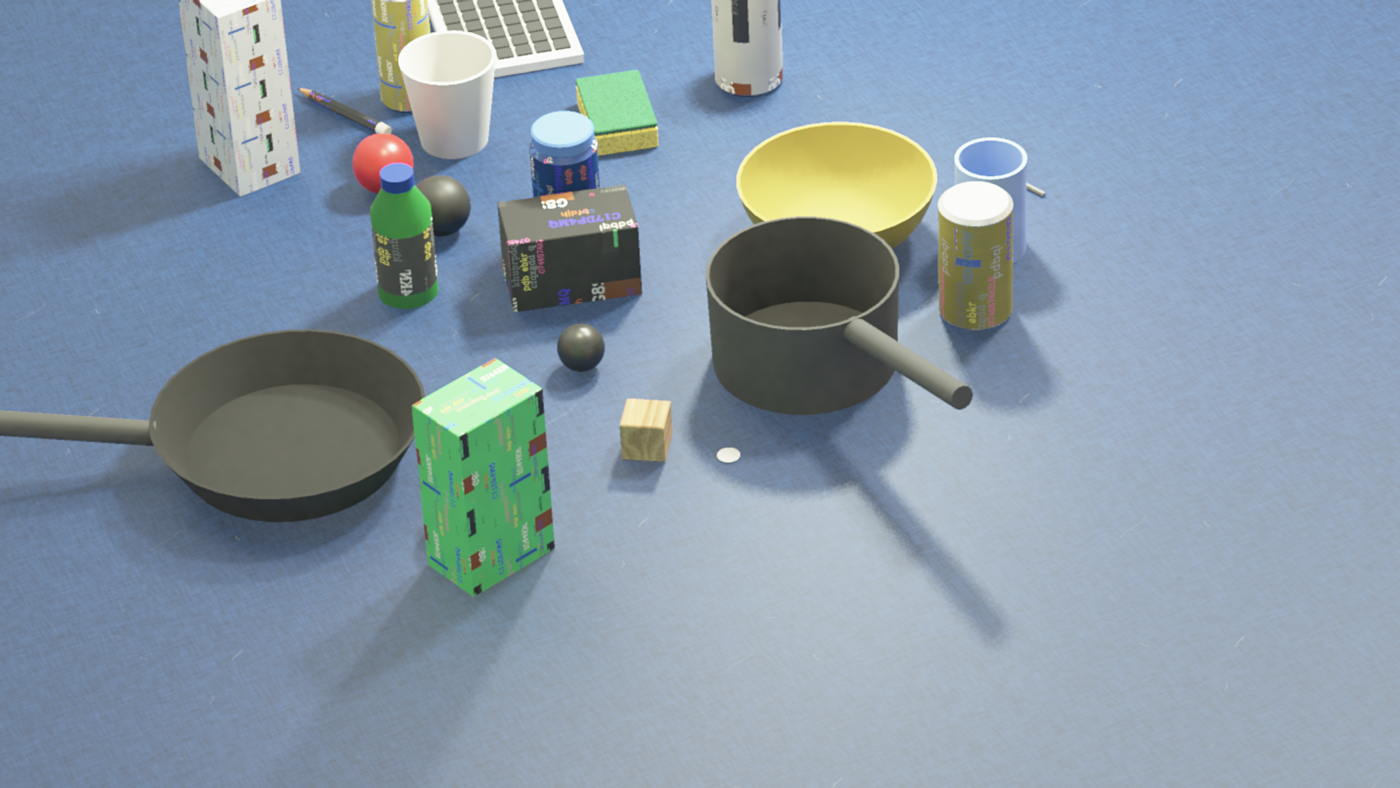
Operator: Tell me how far into the scene the coin at [728, 455] sits, measured from the camera.
Robot: 12.4 ft
Operator: Between the pot at [811, 318] and the bowl at [840, 178], what's the distance?
Robot: 0.6 ft
Operator: So how far away from us is the pot at [811, 318] in this picture?
Robot: 12.9 ft
Operator: Quick sanity check: the ball at [446, 203] more than 6 ft out from the camera?
Robot: yes
Operator: What distance separates the surface at [164, 261] from the camera?
Robot: 13.3 ft
Operator: Does the bowl at [840, 178] fall at a range of less than 6 ft from the camera?
Robot: no
